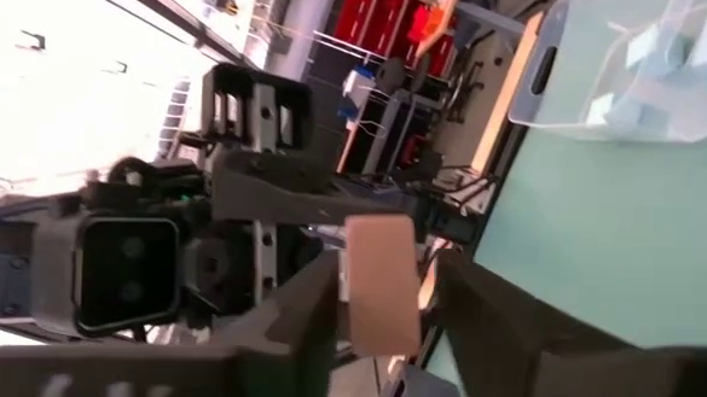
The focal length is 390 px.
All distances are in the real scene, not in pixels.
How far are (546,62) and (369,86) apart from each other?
131.49 inches

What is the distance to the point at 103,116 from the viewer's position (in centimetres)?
316.1

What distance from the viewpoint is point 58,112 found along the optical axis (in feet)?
8.992

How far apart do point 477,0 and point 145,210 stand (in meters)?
3.265

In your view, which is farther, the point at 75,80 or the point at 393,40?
the point at 393,40

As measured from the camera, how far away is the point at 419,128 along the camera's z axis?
3.791 meters

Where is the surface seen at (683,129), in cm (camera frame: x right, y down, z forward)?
(26.4, -5.5, 31.4)

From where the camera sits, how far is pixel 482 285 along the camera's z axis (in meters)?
0.080

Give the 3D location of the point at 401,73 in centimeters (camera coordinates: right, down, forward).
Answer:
(43.6, -113.8, 354.3)

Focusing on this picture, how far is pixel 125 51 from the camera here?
311.7 centimetres

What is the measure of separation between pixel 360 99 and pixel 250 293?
3.701 meters

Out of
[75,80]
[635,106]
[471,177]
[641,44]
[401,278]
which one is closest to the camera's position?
[401,278]

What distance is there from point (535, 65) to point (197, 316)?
18.28 inches

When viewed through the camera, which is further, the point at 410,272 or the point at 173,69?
the point at 173,69

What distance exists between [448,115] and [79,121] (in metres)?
3.121

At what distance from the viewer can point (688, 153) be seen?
0.303 metres

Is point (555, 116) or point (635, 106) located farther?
point (555, 116)

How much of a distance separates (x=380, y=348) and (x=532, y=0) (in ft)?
12.034

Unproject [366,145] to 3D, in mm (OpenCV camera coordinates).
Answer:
(128, -521, 3843)

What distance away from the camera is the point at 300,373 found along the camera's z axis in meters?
0.061

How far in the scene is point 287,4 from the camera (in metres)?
3.858

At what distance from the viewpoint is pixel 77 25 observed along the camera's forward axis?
8.585 feet

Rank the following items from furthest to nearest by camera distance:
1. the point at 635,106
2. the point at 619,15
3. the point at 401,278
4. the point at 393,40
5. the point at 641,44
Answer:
the point at 393,40
the point at 619,15
the point at 641,44
the point at 635,106
the point at 401,278
